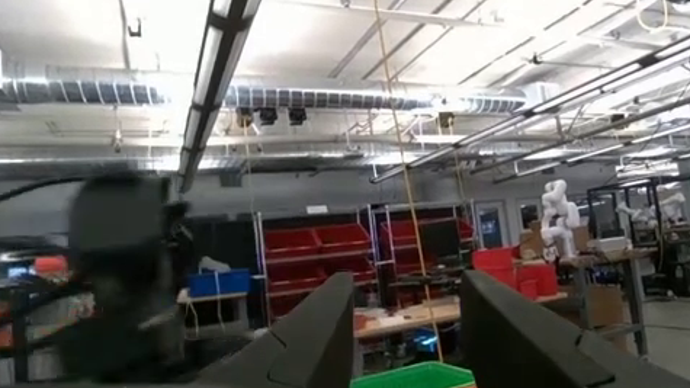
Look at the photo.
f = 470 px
What distance is the spot at pixel <53, 96> from the camera at?
(A) 5.08 metres
(B) 10.76 metres
(C) 3.49 metres
(D) 7.39 metres
Answer:
(C) 3.49 metres
Give me the depth of the spot at pixel <600, 330>.
(A) 12.81 metres
(B) 6.49 metres
(C) 3.29 metres
Answer:
(C) 3.29 metres
closest to cam between the spot at pixel <172, 42> and the spot at pixel <673, 138>?
(A) the spot at pixel <673, 138>
(B) the spot at pixel <172, 42>
Answer:
(B) the spot at pixel <172, 42>
What's the depth of the spot at pixel <138, 44> in this frame?
(A) 3.46 metres
(B) 35.15 metres
(C) 16.23 metres
(D) 7.50 metres
Answer:
(A) 3.46 metres
